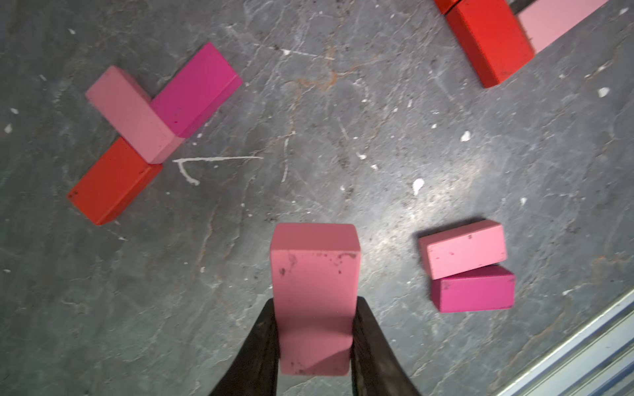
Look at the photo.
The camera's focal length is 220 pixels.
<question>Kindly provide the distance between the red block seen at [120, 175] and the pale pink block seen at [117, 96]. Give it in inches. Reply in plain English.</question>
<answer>Straight-line distance, the red block seen at [120, 175] to the pale pink block seen at [117, 96]: 2.0 inches.</answer>
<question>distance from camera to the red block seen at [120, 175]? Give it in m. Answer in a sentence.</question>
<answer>The camera sees the red block seen at [120, 175] at a depth of 0.160 meters.</answer>
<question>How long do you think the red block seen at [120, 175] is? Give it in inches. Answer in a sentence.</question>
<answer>In real life, the red block seen at [120, 175] is about 2.3 inches long.</answer>
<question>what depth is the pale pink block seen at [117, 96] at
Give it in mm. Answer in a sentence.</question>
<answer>The camera sees the pale pink block seen at [117, 96] at a depth of 154 millimeters.</answer>
